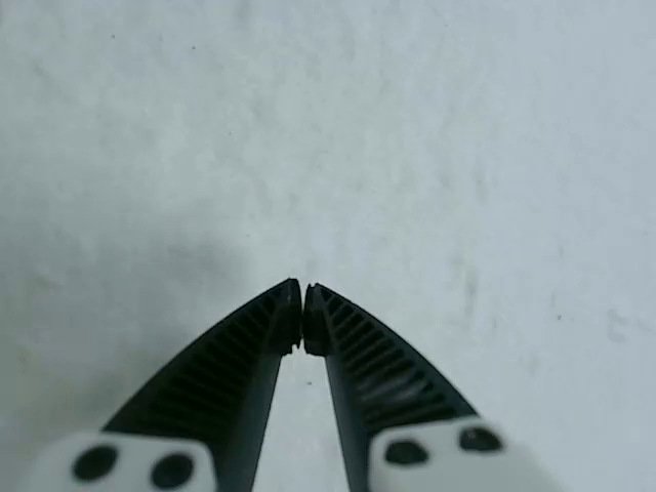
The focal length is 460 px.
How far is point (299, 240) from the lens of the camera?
0.168 m

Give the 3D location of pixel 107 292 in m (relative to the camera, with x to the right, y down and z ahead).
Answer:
(-0.065, 0.016, 0.141)

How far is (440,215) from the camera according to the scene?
0.636 feet

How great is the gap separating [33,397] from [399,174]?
144mm

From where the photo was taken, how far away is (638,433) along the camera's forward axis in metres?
0.226

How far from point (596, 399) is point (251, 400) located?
192 mm

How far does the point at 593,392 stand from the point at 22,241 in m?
0.238

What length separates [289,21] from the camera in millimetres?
177

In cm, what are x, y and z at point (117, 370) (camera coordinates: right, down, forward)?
(-6.1, 3.9, 14.0)

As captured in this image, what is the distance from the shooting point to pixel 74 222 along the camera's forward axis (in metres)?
0.140

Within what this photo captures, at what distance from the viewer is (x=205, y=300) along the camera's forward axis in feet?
0.500

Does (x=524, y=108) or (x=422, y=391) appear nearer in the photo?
(x=422, y=391)

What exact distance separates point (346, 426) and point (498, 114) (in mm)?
171

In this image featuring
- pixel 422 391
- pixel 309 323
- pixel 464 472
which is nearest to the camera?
pixel 464 472

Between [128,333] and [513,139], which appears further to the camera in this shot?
[513,139]

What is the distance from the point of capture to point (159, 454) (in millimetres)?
74

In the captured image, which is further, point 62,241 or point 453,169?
point 453,169

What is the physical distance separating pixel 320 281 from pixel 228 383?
7.8cm

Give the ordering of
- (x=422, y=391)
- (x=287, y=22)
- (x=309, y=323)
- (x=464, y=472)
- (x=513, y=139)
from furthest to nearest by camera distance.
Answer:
1. (x=513, y=139)
2. (x=287, y=22)
3. (x=309, y=323)
4. (x=422, y=391)
5. (x=464, y=472)

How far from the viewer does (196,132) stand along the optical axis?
0.158 metres

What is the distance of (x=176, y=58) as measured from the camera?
0.158 meters

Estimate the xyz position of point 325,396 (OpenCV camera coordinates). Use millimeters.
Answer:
(1, 55, 164)

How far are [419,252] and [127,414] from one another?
0.425 feet
